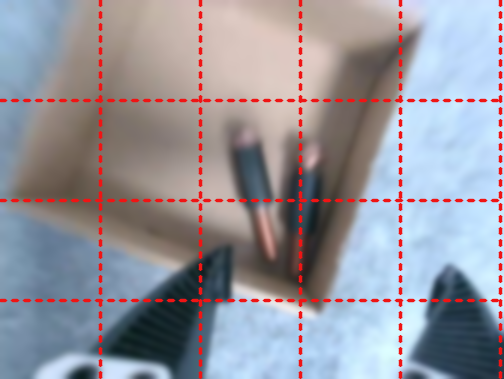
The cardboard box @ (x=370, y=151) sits 191 millimetres from the camera.
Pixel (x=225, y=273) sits 114 millimetres from the camera.
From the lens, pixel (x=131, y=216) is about 218 millimetres away.
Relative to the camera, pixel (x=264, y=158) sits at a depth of 223 millimetres.
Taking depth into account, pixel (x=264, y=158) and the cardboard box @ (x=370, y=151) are 65 millimetres apart.
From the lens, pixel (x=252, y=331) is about 219 millimetres away.
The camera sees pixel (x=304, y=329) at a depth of 220 millimetres.
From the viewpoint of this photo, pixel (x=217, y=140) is 223 millimetres away.
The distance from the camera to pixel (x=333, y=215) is 212 millimetres.
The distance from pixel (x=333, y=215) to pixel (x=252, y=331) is 87 millimetres.
